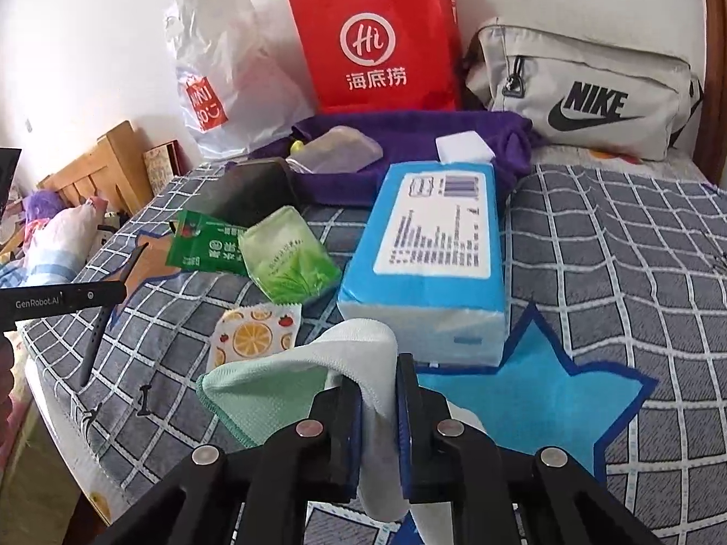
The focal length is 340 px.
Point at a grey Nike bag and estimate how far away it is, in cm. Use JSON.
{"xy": [586, 94], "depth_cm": 33.1}
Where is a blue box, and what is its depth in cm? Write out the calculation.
Position in the image: (425, 268)
Edges: (351, 260), (501, 265)
Apparent size = sqrt((501 - 351)^2 + (265 - 260)^2) = 150 px
Real size: about 8.6 cm
Distance from the camera = focal length * real size / apparent size = 340 * 8.6 / 150 = 19.5 cm
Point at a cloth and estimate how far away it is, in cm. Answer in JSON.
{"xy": [407, 136], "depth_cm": 45.2}
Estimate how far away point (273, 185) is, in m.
0.324
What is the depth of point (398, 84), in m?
0.437
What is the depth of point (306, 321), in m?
0.242
